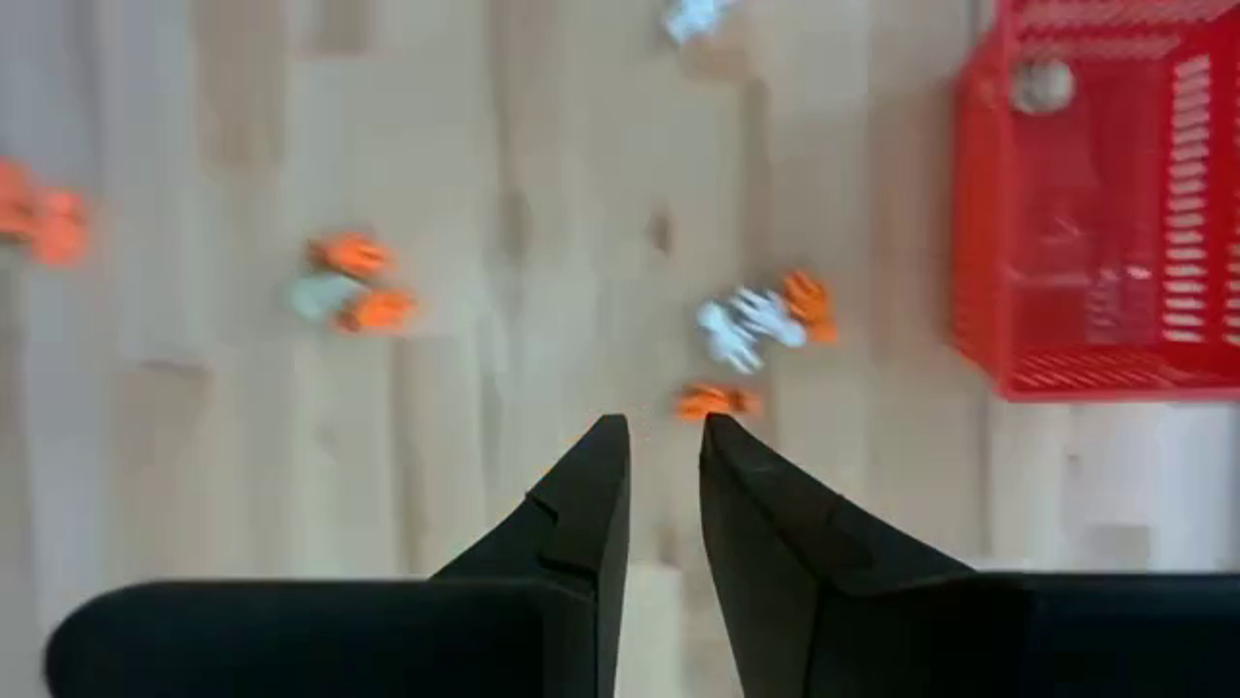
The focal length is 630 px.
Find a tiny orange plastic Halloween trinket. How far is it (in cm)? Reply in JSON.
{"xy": [700, 396], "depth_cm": 28.1}
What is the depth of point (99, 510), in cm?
30.1
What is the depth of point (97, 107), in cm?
29.1
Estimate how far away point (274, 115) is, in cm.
28.9
